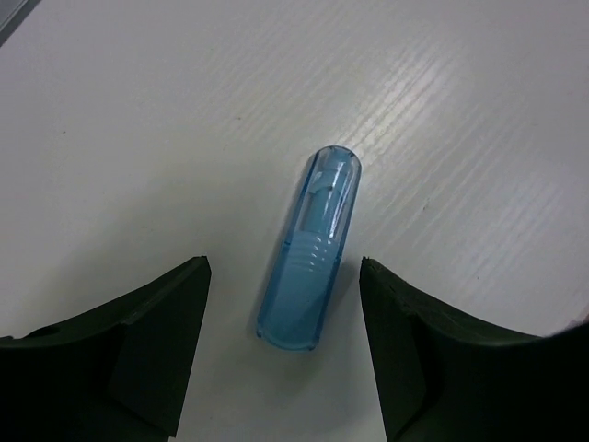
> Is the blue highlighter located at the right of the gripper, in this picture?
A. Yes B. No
A.
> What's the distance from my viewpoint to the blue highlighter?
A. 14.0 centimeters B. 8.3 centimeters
A.
